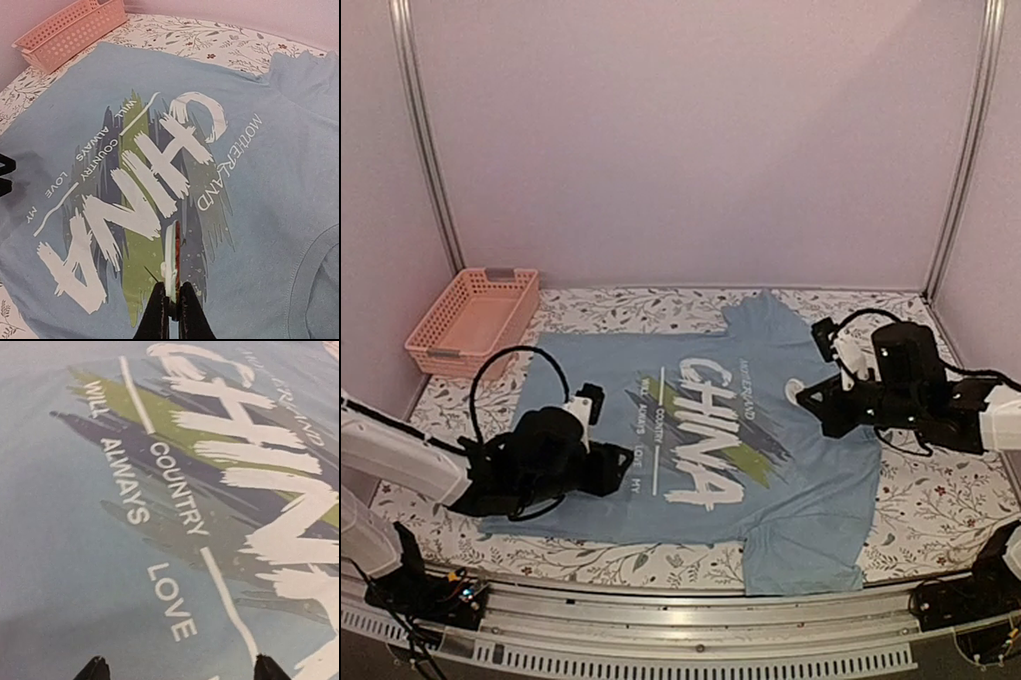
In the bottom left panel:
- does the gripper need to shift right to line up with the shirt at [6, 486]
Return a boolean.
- false
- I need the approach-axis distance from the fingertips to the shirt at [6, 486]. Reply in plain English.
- The approach depth from the fingertips to the shirt at [6, 486] is about 90 millimeters.
